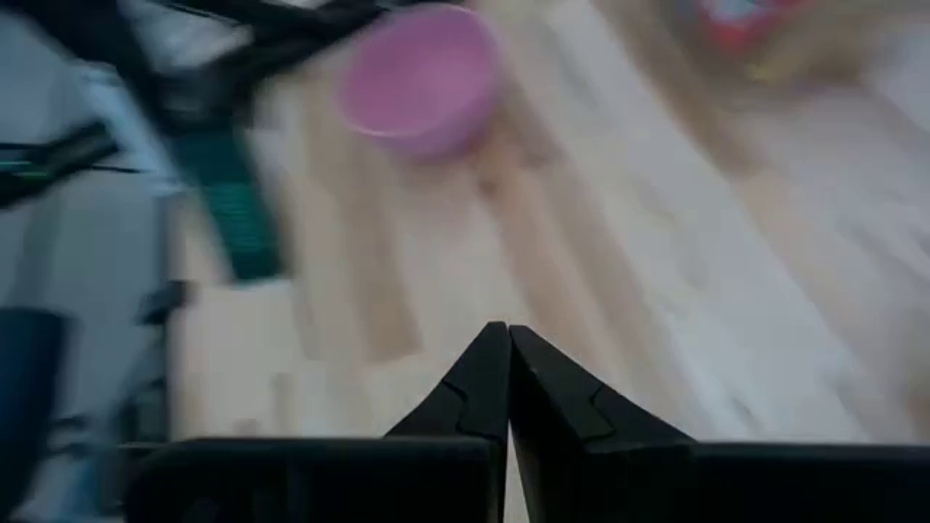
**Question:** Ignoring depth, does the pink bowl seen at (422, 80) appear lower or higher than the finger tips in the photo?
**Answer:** The pink bowl seen at (422, 80) is higher in the photo.

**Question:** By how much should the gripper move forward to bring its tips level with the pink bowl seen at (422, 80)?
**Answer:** Moving straight along its axis, the tool tip reaches the level of the pink bowl seen at (422, 80) after 40.3 cm.

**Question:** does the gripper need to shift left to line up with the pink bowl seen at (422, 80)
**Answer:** Yep

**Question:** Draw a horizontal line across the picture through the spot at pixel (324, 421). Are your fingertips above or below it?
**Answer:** In the picture, the fingertips are above the spot at pixel (324, 421).

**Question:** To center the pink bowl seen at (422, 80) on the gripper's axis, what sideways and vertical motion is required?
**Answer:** The in-plane displacement from the gripper axis to the pink bowl seen at (422, 80) amounts to 5.5 cm left and 6.2 cm up.

